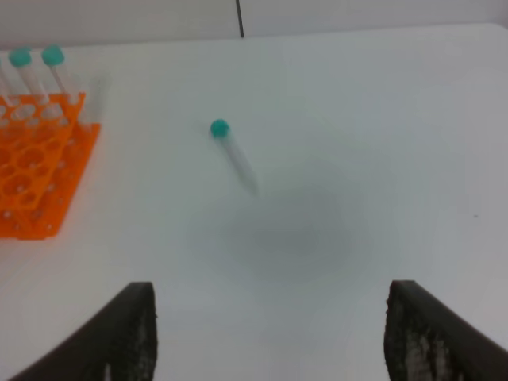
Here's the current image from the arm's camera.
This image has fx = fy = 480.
Lining my fingers up with the rack near (36, 178) takes a sideways move of 20.4 centimetres left.
Along the camera's viewing axis, the rack near (36, 178) is 47.2 centimetres out.
